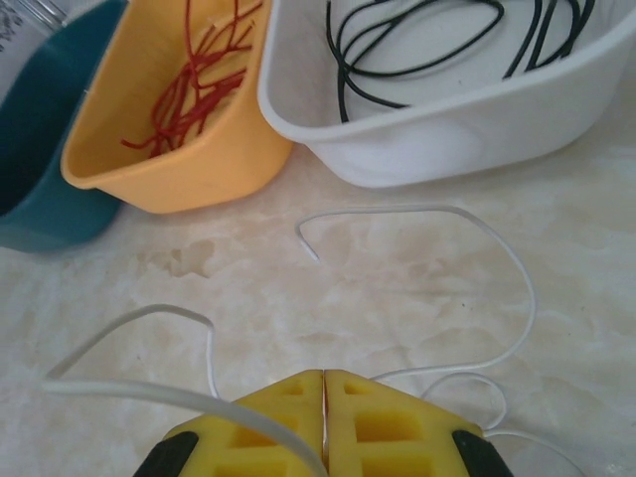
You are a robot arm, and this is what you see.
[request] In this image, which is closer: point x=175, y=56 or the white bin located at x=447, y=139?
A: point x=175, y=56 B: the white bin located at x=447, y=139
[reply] B
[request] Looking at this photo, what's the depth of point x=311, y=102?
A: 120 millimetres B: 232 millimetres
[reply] B
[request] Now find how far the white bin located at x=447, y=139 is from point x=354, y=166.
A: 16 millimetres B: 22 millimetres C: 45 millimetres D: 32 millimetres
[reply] C
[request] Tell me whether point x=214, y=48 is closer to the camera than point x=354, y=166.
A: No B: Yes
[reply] A
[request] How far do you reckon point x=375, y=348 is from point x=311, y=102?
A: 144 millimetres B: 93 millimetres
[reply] A
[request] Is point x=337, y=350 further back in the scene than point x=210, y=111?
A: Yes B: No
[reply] B
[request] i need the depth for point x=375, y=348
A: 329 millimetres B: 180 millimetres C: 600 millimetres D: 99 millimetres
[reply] B
